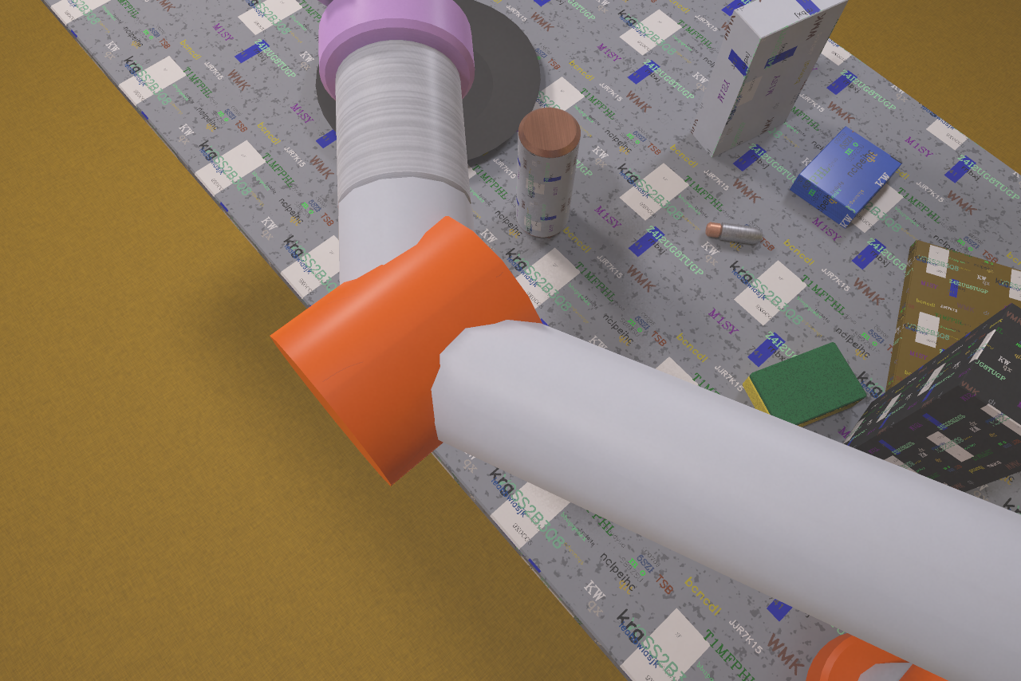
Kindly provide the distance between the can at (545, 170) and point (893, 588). ~45.8 cm
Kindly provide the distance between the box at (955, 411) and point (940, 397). ~1.3 cm
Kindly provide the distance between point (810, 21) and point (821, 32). ~3.4 cm
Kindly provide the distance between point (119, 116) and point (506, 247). ~127.1 cm
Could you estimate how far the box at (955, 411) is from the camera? 47.7 cm or so.
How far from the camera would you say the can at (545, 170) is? The camera is 62.9 cm from the can at (545, 170).
